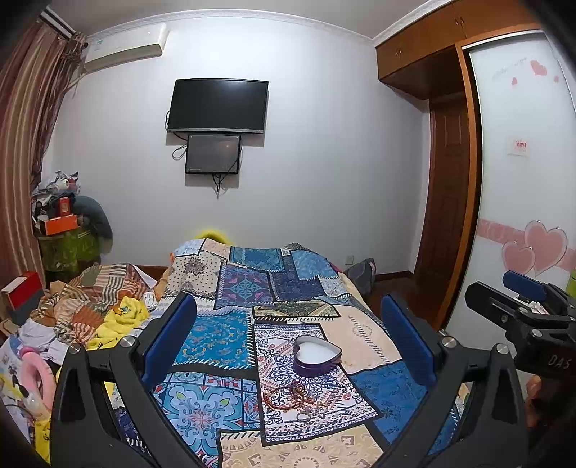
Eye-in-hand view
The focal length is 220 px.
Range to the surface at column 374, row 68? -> Around 158.9 cm.
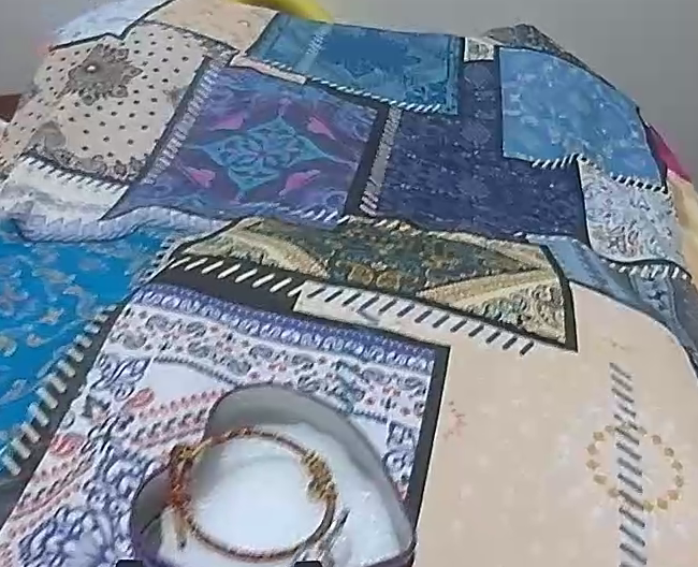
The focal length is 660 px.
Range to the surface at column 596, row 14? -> Around 133.2 cm.
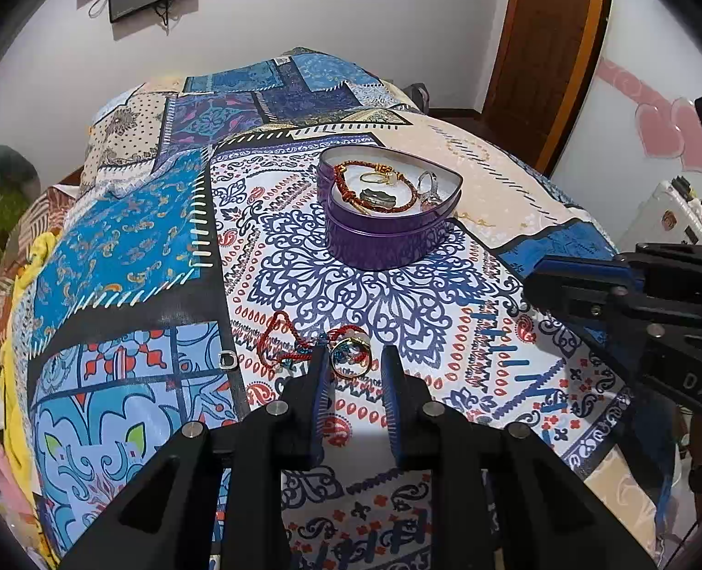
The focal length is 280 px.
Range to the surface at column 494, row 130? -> Around 166.4 cm.
